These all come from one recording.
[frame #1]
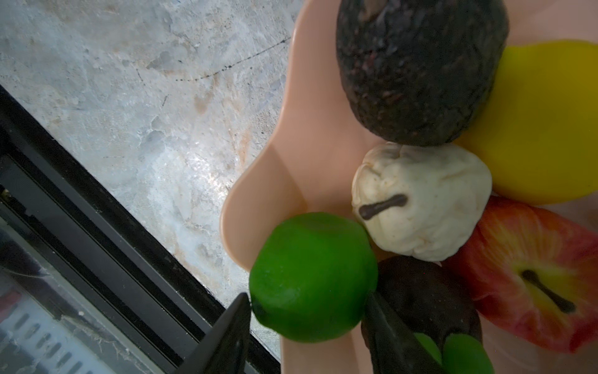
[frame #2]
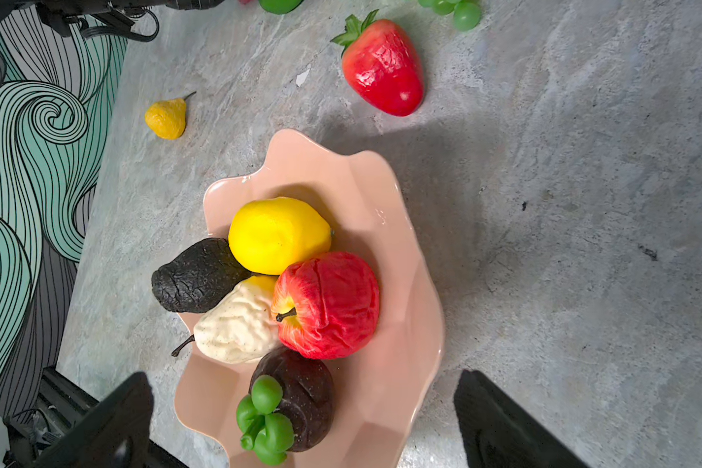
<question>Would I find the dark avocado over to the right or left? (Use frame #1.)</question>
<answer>right</answer>
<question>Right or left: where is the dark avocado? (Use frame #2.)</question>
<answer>left</answer>
